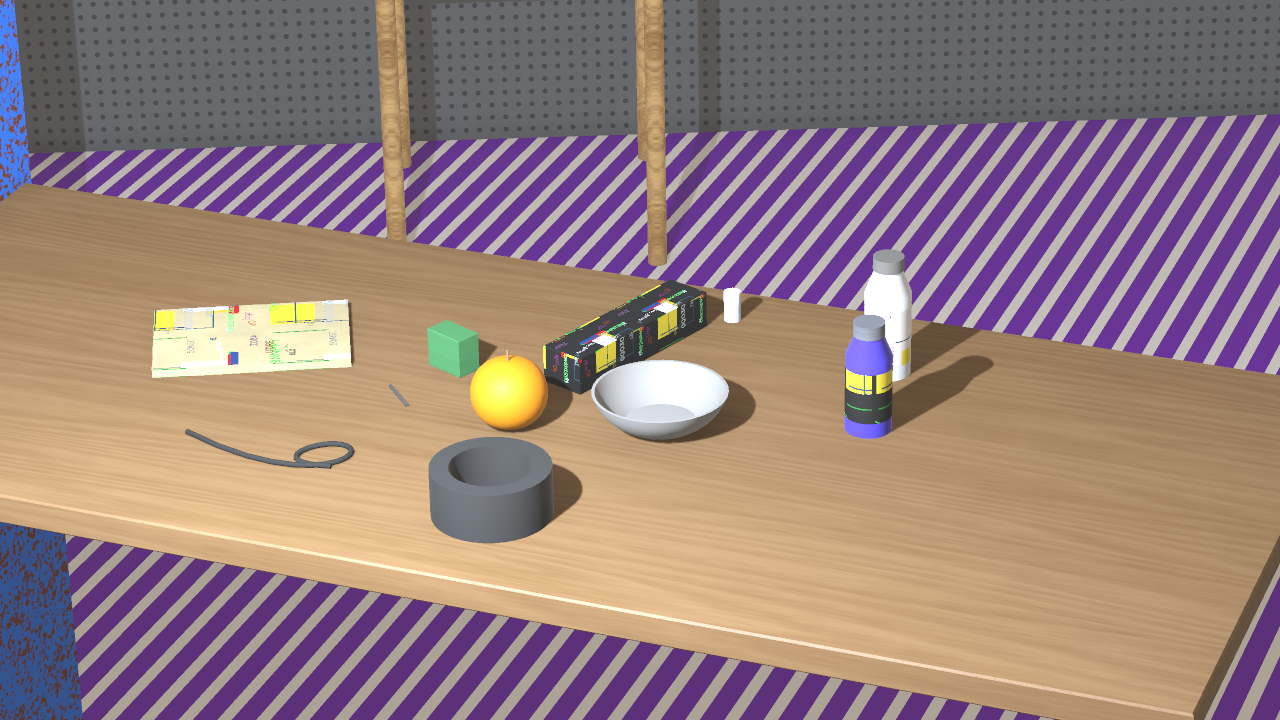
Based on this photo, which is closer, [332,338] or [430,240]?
[332,338]

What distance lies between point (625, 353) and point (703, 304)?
0.118 m

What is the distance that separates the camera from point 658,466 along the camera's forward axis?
3.577 m

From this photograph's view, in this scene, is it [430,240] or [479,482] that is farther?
[430,240]

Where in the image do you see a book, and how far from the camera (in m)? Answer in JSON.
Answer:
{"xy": [251, 338], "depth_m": 3.806}

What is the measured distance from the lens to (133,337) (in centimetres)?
383.3

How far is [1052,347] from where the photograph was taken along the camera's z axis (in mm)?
3780

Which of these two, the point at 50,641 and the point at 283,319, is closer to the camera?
the point at 283,319

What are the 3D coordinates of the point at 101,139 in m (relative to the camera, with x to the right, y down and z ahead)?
(-0.844, -0.346, 6.099)

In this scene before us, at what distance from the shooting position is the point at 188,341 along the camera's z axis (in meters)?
3.803

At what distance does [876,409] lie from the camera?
11.829ft

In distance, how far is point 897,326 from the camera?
369.6cm

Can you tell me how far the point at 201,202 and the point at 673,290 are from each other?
87.74 inches

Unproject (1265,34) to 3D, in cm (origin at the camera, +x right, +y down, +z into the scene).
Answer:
(98.0, -51.0, 609.6)

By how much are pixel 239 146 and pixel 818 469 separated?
106.39 inches

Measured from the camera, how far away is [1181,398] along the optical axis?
3.680 meters

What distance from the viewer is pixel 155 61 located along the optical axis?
19.826 feet

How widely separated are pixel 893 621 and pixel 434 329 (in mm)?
646

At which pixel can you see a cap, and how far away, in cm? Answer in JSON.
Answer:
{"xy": [732, 305], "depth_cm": 383.0}
